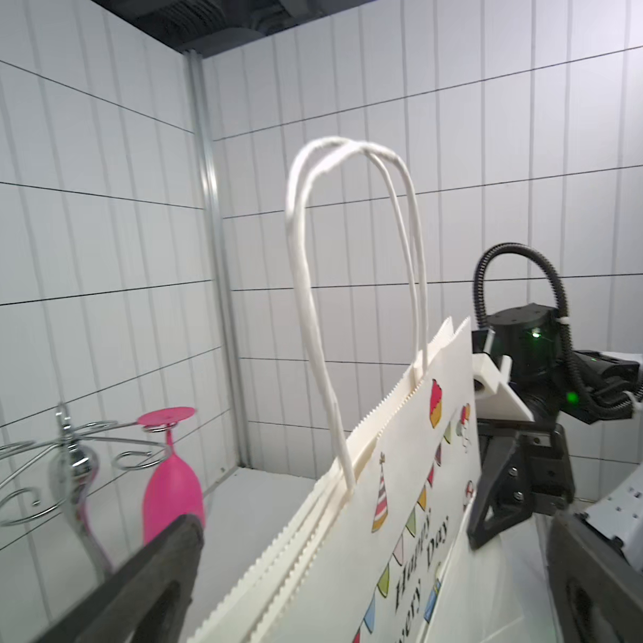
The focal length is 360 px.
**in the cam frame, jaws up or down toward the bag seen at (371, 563)
Tell me briefly.**
Looks like down.

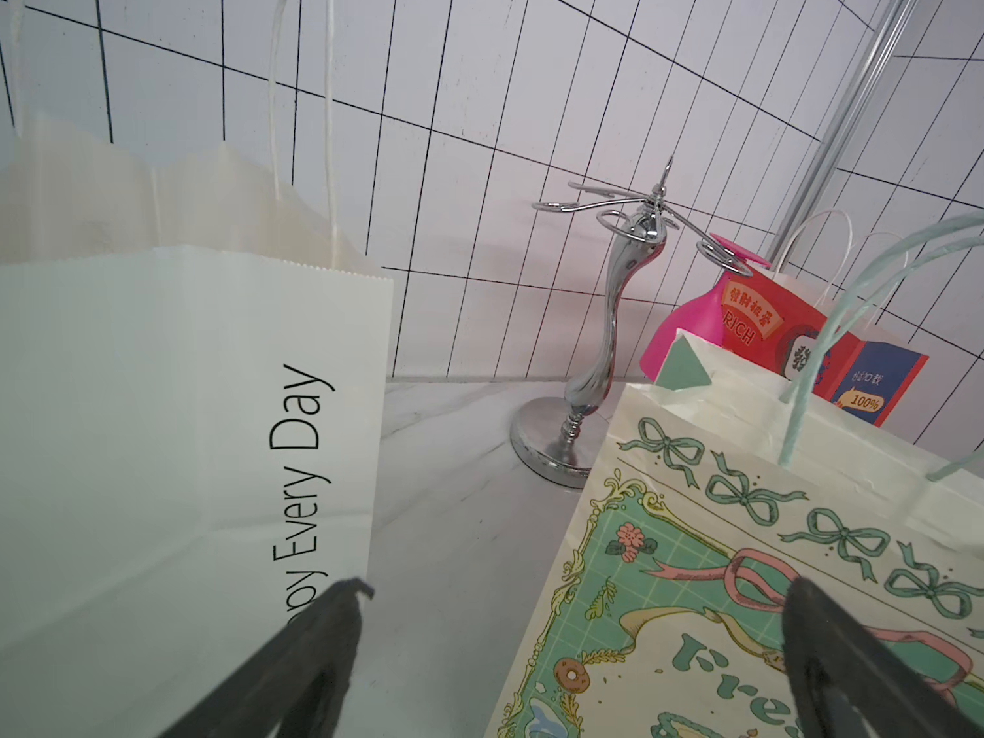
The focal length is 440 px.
**in the cam frame, jaws up or down toward the bag seen at (146, 333)
Tell me briefly.**
Looks like up.

